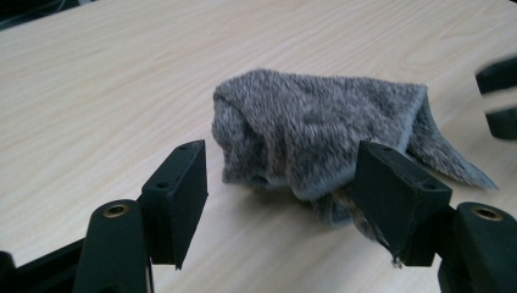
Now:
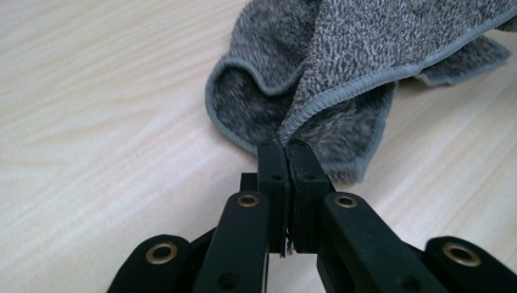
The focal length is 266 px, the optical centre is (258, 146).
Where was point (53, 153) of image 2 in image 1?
out of view
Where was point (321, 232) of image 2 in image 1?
on the gripper
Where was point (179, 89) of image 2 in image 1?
hidden
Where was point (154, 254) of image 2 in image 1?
on the gripper
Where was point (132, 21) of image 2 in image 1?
[149, 148]
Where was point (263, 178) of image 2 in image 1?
on the gripper
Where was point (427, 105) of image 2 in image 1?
hidden
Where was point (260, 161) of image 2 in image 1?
on the gripper
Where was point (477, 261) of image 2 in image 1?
on the gripper
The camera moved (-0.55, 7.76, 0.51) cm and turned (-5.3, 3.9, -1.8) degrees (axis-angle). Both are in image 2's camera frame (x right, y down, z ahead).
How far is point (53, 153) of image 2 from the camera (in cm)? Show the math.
Same point in image 1: out of view, so can't triangulate
Depth by eye ≈ 15.1 cm
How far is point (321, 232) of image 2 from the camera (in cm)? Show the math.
Same point in image 1: it moves with the camera, so can't triangulate
Depth by eye ≈ 7.8 cm
